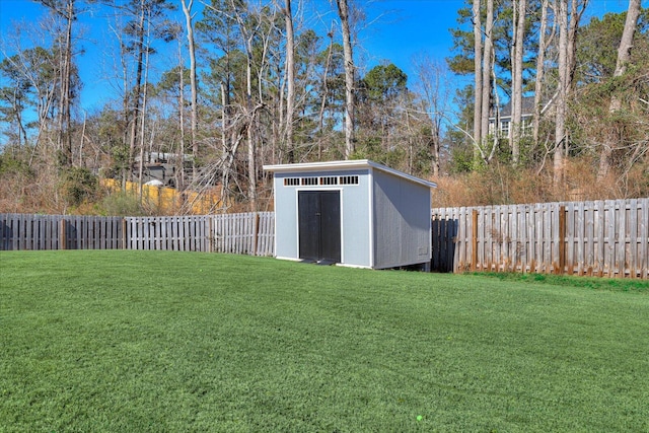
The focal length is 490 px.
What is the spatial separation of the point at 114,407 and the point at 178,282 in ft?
12.9

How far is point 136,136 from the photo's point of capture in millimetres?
31641

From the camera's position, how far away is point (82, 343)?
3.94 m

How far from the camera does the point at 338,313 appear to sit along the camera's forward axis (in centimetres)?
550

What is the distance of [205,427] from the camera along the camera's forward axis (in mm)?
2787

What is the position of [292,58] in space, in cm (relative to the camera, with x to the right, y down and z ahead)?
(-134, -664, 2061)

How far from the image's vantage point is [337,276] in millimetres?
8656

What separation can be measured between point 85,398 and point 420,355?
8.38 feet

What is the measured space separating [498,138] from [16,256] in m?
17.5

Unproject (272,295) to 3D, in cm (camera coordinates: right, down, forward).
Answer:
(-67, 102, 632)

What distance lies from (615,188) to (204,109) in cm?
2157

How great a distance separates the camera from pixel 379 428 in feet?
9.42

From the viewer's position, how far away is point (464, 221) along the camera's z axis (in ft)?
44.5

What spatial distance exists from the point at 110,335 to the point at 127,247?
13.7m

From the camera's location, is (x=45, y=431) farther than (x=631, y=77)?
No

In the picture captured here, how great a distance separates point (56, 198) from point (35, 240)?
22.6 feet

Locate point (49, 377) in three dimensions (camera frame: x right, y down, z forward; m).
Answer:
(-1.83, 1.07, 3.27)

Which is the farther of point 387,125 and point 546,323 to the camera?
point 387,125

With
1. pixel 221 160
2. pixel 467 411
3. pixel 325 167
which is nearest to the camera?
pixel 467 411

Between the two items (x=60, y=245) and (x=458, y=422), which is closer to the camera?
(x=458, y=422)

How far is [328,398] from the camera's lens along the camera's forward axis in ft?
10.6

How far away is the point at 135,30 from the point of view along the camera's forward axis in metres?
30.3

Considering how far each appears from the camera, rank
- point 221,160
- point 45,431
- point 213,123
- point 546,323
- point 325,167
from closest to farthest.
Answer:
point 45,431 < point 546,323 < point 325,167 < point 221,160 < point 213,123
